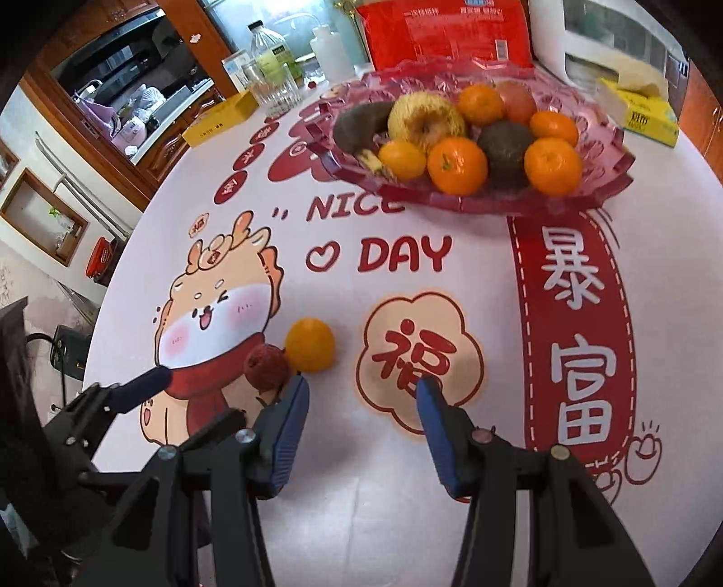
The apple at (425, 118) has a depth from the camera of 168 millimeters.
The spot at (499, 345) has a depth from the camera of 157 millimeters.
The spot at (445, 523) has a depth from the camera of 123 millimeters.
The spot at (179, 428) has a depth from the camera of 198 millimeters.
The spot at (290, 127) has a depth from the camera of 347 millimeters.
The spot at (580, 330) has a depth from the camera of 142 millimeters.
